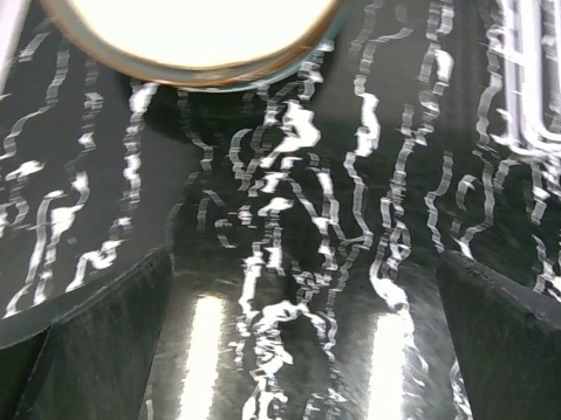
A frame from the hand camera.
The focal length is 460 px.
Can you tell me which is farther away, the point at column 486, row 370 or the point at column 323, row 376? The point at column 323, row 376
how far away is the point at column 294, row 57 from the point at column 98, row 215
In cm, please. 18.2 centimeters
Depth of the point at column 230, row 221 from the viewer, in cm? 34.0 centimeters
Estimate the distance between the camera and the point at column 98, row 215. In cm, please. 34.5 centimeters
